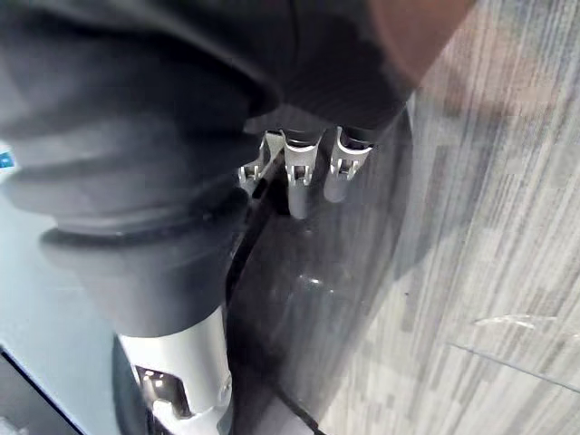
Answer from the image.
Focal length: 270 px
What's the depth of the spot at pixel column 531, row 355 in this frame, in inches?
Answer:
That's 24 inches.
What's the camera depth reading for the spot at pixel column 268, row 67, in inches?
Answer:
That's 2 inches.
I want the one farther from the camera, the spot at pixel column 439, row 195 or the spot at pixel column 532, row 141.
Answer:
The spot at pixel column 439, row 195 is further.
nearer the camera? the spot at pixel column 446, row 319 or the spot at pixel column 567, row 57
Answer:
The spot at pixel column 567, row 57, by the look of it.
